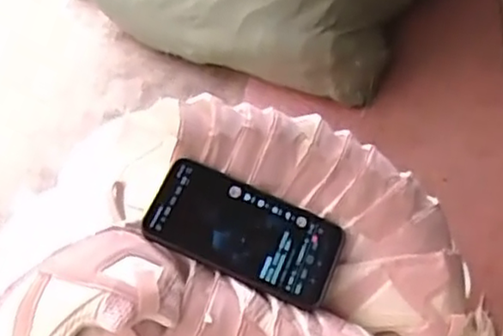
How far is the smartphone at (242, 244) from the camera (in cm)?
55.9
